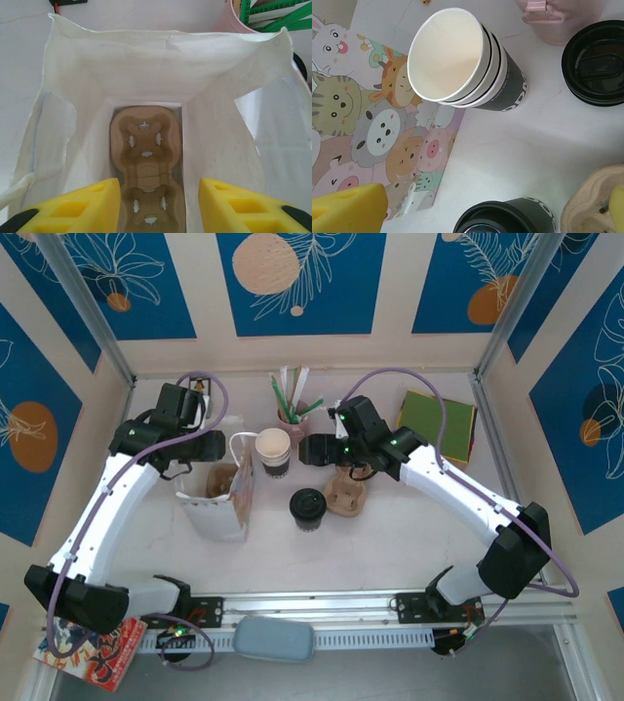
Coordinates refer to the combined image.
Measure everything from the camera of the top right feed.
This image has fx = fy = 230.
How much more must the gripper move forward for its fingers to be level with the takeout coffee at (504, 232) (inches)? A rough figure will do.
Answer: 2in.
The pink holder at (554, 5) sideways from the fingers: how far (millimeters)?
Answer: Right: 54mm.
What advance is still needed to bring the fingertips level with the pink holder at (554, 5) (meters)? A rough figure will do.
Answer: 0.17m.
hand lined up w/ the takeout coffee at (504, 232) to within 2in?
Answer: No.
